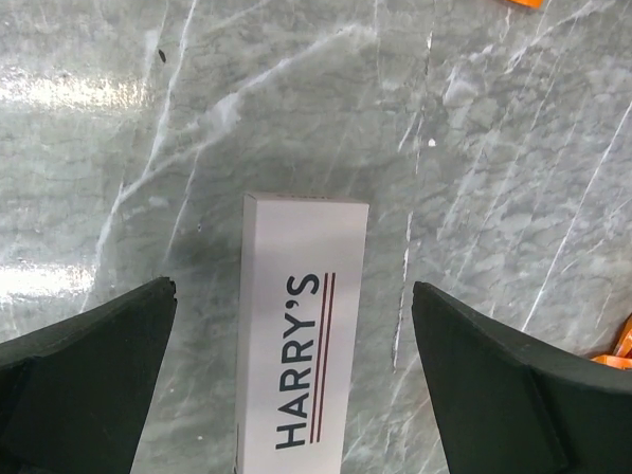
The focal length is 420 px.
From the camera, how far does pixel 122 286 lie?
20.2 centimetres

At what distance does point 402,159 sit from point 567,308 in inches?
7.64

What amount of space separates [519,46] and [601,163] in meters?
0.115

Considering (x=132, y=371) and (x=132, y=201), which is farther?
(x=132, y=201)

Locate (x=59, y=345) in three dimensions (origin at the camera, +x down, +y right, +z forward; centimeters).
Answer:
(2.2, -5.3, 8.3)

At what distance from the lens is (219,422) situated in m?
0.236

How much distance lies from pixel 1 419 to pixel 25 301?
0.148 metres

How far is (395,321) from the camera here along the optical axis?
0.266 m

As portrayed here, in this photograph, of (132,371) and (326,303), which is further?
(326,303)

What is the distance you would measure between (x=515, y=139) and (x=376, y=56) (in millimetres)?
112

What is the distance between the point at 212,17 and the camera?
19.2 centimetres

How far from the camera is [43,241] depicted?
186 mm

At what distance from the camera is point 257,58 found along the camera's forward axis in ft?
0.667

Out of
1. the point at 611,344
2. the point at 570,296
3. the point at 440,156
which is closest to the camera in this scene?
the point at 440,156

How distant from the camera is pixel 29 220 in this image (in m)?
0.182

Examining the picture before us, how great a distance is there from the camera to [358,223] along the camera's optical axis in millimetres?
204

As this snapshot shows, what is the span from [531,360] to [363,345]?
0.188 meters

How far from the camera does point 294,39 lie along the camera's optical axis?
20.8 centimetres

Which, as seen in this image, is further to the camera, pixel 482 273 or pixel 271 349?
pixel 482 273

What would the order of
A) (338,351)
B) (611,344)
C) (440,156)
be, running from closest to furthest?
(338,351) < (440,156) < (611,344)

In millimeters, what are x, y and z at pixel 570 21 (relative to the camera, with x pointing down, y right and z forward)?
(-138, 163, 267)

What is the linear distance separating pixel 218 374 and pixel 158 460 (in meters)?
0.060

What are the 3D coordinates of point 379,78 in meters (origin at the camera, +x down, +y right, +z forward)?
(-0.087, 0.035, 0.228)
